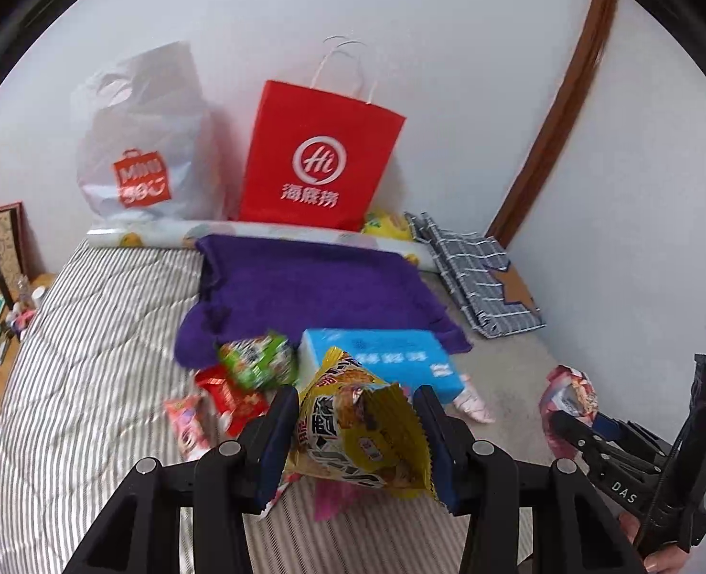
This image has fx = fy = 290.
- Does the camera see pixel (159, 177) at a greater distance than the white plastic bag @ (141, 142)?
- Yes
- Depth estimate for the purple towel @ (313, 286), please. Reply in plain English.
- The camera is separated from the purple towel @ (313, 286) by 42.0cm.
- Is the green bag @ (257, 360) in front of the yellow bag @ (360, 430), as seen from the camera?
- No
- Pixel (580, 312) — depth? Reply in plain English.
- In camera coordinates, pixel (580, 312) has a depth of 54.8cm.
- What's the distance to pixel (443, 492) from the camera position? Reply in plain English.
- Measured from the camera, pixel (443, 492) is 6.4cm away.
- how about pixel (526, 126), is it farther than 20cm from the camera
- Yes
